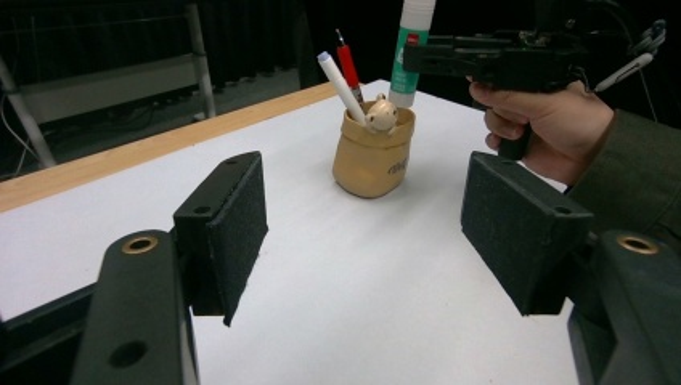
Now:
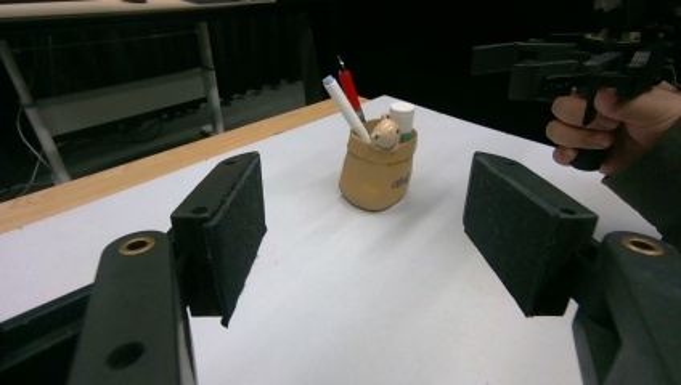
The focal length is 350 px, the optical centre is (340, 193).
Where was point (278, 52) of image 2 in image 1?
[272, 37]
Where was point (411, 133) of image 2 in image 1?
[409, 115]
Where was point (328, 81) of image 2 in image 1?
[323, 56]
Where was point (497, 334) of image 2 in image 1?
[499, 327]
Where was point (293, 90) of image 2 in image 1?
[287, 77]
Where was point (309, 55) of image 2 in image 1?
[302, 40]
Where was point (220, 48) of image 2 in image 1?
[212, 34]
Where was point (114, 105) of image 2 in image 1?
[103, 91]
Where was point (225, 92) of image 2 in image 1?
[217, 79]
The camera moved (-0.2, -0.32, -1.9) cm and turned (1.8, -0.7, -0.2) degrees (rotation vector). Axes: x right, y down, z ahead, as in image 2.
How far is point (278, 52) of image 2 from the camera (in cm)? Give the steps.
In image 1: (272, 37)
Lens distortion: small
Without the rotation = (272, 37) rotated by (-1.8, 0.7, 0.2) degrees = (278, 50)
Disparity in y = 50 - 52 = -2 px, too small to triangulate
Depth by eye ≈ 260.9 cm
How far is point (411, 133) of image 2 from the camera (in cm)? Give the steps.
In image 1: (409, 115)
Lens distortion: small
Without the rotation = (409, 115) rotated by (-1.8, 0.7, 0.2) degrees = (413, 127)
Disparity in y = 127 - 133 = -6 px, too small to triangulate
Depth by eye ≈ 37.9 cm
